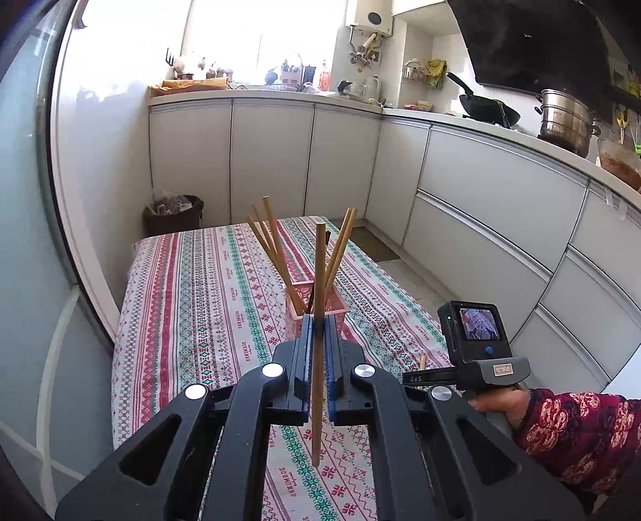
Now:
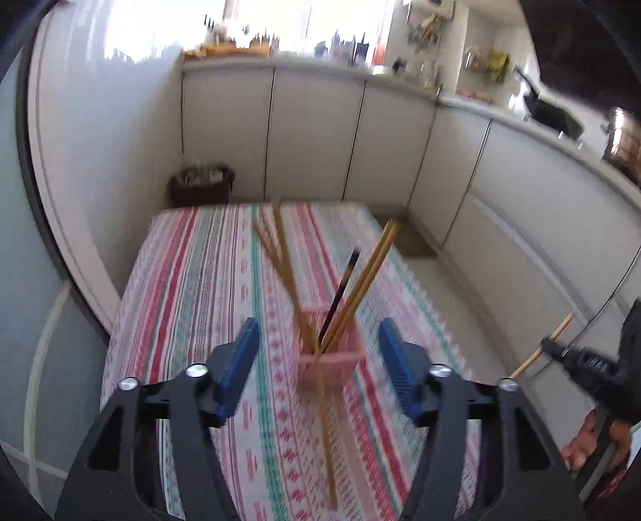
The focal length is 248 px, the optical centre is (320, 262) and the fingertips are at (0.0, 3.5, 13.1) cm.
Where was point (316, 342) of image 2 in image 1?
[307, 308]
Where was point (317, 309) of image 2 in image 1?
[302, 283]
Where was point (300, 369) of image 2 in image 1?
[295, 329]
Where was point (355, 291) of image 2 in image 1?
[332, 260]
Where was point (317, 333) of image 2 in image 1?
[305, 303]
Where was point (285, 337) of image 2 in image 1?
[277, 321]
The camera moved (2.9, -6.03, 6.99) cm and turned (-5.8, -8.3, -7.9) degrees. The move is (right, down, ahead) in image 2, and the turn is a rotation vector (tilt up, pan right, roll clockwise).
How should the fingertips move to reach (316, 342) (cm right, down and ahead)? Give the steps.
Match in image 1: (307, 308)
Lens distortion: small
Without the rotation = (307, 308) rotated by (5.8, 8.3, 7.9) degrees = (338, 283)
Parallax in y = 283 - 342 = -59 px
Pixels from centre = 283 - 262 = 21 px
Depth = (focal length * move down - pixels from centre * move ahead) / parallax = (248 * (-6.03) - 21 * 6.99) / (-59) = (-1495.44 - 146.79) / (-59) = -1642.23 / (-59) = 27.8 cm
Right of the camera: about -0.4 cm
Down from the camera: about 9.4 cm
Offset = (right, down, depth) - fingertips = (-0.4, 9.4, 27.8) - (0.0, 3.5, 13.1) = (-0.4, 5.9, 14.7) cm
Between the fingers? no
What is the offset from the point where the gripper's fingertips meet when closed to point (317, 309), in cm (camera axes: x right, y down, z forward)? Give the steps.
Match in image 1: (302, 283)
Lens distortion: small
Without the rotation = (302, 283) rotated by (5.8, 8.3, 7.9) degrees = (337, 258)
Parallax in y = 258 - 309 = -51 px
Pixels from centre = 258 - 262 = -4 px
Depth = (focal length * move down - pixels from centre * move ahead) / parallax = (248 * (-6.03) - (-4) * 6.99) / (-51) = (-1495.44 - (-27.96)) / (-51) = -1467.48 / (-51) = 28.8 cm
Right of the camera = (x - centre x) * depth / focal length = (317 - 320) * 28.8 / 248 = -0.3 cm
Down from the camera = (y - centre y) * depth / focal length = (309 - 262) * 28.8 / 248 = 5.5 cm
Offset = (right, down, depth) - fingertips = (-0.3, 5.5, 28.8) - (0.0, 3.5, 13.1) = (-0.3, 2.0, 15.7) cm
Between the fingers? no
